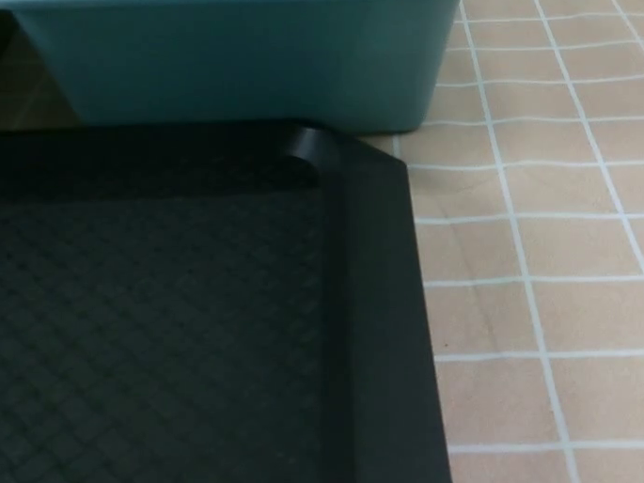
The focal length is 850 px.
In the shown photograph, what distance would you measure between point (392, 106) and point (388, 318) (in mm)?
163

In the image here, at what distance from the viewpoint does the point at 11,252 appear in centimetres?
36.9

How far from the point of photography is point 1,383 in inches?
12.23

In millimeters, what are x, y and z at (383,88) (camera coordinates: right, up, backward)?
(29, 73, -406)

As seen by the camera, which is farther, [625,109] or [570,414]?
[625,109]

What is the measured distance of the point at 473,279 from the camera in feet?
1.132

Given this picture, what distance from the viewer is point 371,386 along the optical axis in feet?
0.855

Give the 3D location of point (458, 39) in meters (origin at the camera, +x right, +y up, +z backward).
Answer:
(0.083, 0.124, -0.515)

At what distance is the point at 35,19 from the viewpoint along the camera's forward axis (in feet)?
1.199

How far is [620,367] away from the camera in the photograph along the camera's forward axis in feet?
1.000

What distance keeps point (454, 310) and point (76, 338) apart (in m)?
0.142

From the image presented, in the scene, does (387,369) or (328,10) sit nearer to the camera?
(387,369)

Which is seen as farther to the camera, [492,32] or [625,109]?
[492,32]

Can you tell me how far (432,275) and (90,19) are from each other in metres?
0.177

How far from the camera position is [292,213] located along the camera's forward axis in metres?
0.382

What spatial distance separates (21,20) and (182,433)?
192 millimetres

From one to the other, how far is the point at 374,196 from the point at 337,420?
0.092 m

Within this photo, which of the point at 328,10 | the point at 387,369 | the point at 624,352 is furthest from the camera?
the point at 328,10

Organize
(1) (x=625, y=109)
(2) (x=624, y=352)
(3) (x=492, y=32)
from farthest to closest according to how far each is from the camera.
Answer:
(3) (x=492, y=32) > (1) (x=625, y=109) > (2) (x=624, y=352)

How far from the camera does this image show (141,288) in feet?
1.139

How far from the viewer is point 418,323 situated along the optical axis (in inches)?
11.03

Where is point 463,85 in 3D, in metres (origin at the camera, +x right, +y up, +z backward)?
(0.079, 0.087, -0.469)

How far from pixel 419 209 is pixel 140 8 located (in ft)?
0.478
